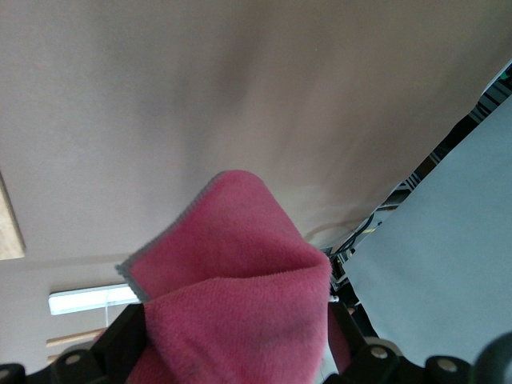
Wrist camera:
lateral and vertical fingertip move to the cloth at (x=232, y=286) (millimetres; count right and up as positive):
-2, 17
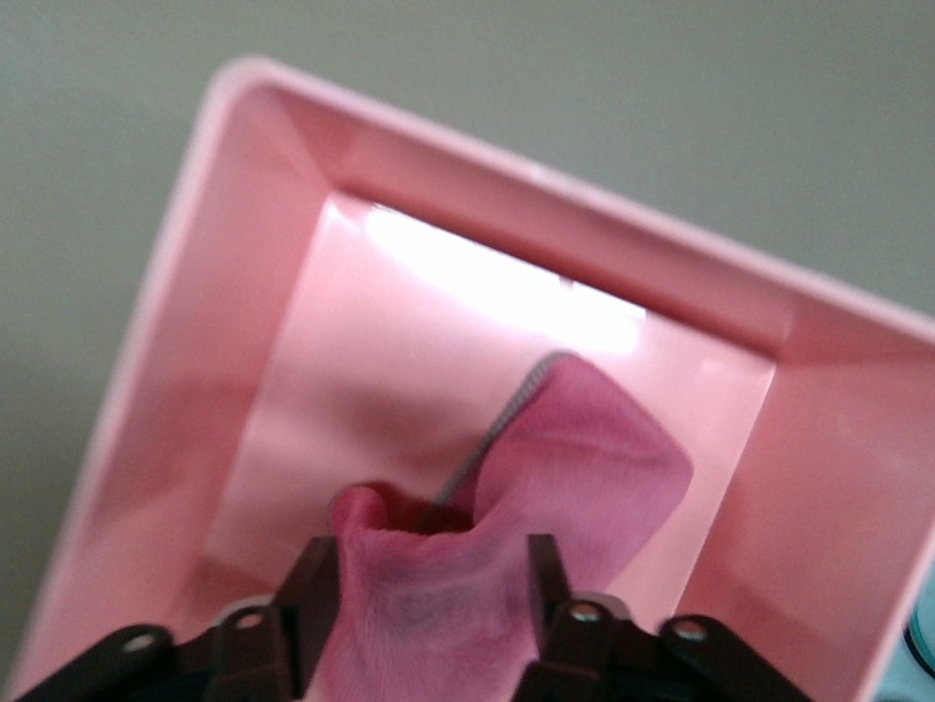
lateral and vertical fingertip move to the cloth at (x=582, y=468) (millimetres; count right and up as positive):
52, 13
